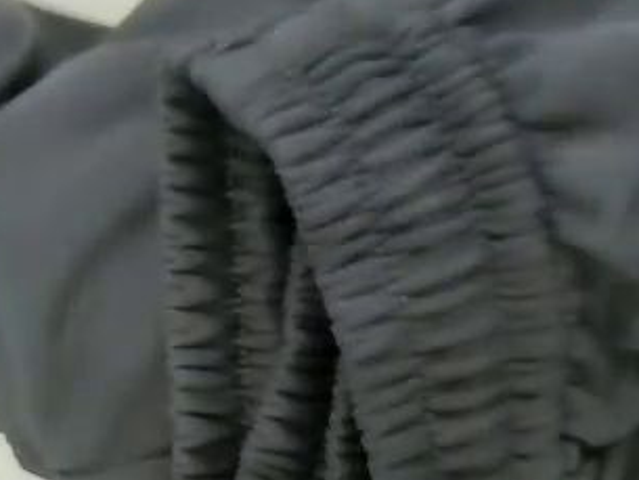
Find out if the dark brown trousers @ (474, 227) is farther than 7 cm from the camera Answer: Yes
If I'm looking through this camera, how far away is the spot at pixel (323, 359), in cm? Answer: Depth: 15.2 cm.
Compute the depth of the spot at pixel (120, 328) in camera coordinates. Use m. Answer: 0.182 m.
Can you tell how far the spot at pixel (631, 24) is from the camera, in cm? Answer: Somewhere near 15.3 cm.
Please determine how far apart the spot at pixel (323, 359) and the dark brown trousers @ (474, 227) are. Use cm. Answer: Just about 4.1 cm.
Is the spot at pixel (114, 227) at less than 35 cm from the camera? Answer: Yes
